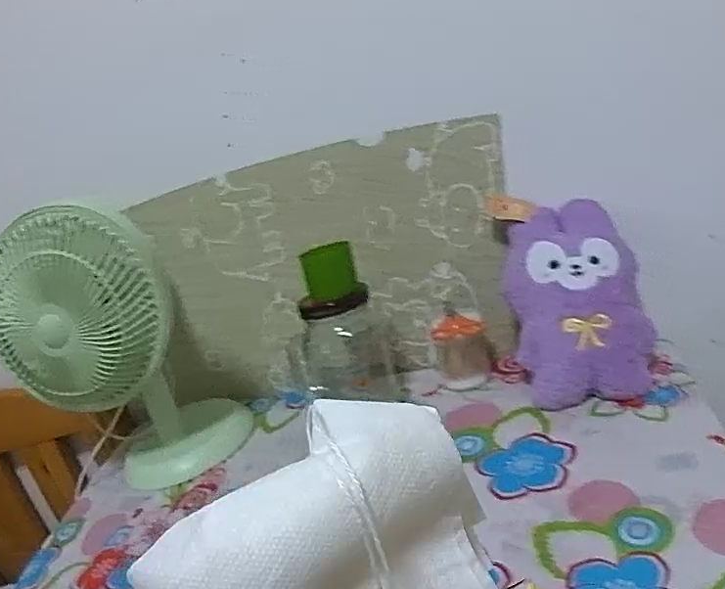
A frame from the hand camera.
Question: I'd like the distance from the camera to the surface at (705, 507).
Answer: Roughly 356 millimetres.

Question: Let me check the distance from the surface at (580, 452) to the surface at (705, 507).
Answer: Roughly 125 millimetres.

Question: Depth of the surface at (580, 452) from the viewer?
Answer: Roughly 465 millimetres.

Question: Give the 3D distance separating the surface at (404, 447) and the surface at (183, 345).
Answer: Roughly 679 millimetres.

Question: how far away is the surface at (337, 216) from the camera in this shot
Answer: Roughly 691 millimetres.

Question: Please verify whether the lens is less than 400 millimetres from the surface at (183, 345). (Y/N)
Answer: N.

